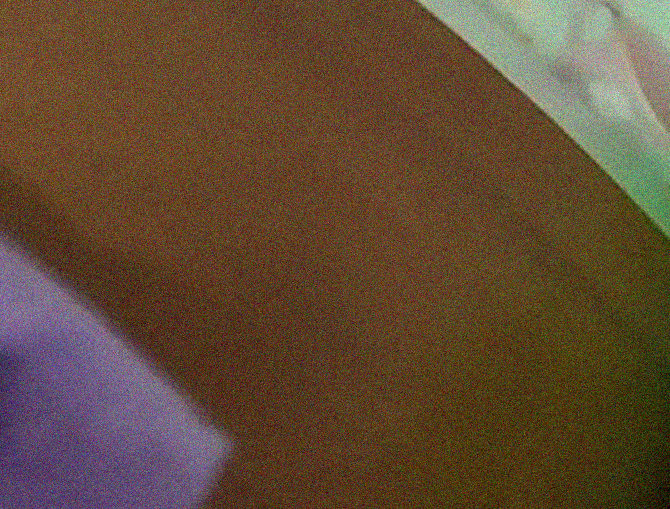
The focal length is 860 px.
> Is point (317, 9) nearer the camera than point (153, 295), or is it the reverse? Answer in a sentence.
The nearer one is point (153, 295).
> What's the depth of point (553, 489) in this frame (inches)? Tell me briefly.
Depth: 8.1 inches.
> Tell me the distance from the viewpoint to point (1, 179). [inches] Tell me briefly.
Approximately 5.8 inches.
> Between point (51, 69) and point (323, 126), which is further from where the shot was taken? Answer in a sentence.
I'd go with point (323, 126).
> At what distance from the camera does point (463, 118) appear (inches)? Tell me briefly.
Estimated at 8.4 inches.
